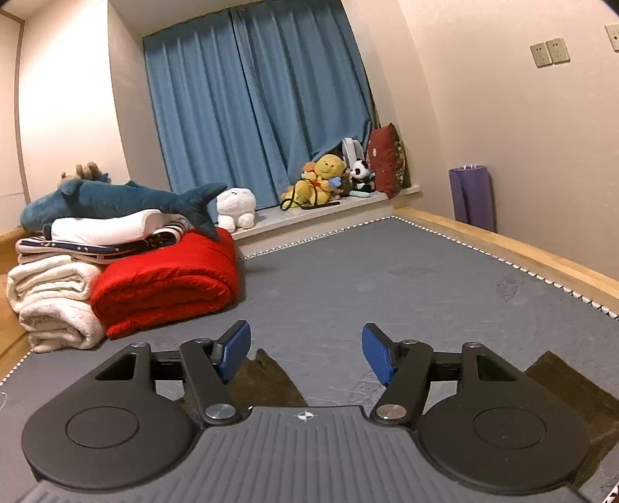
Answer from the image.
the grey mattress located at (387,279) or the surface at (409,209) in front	grey mattress located at (387,279)
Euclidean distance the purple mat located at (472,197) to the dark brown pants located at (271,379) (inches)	44.5
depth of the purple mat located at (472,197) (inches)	44.1
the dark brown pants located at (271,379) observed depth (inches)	19.3
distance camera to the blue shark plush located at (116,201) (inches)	38.5
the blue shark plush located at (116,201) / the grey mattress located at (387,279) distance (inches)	42.4
